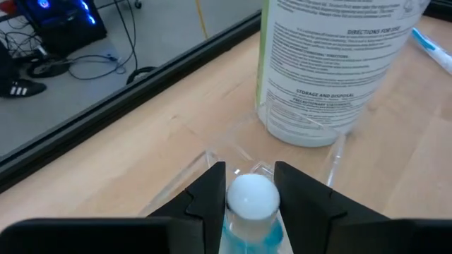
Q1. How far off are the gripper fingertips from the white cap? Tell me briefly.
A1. 2 centimetres away.

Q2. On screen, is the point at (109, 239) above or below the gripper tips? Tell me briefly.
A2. In the picture, the point at (109, 239) is below the gripper tips.

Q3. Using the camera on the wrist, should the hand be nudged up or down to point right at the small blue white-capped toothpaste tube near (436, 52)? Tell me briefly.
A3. Up.

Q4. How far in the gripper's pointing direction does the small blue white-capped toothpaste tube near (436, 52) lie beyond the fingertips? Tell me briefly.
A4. 22 centimetres along the approach axis.

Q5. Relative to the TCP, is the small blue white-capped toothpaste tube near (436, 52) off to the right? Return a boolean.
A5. true

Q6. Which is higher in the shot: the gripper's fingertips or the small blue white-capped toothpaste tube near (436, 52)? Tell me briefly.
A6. In the shot, the small blue white-capped toothpaste tube near (436, 52) appears higher than the gripper's fingertips.

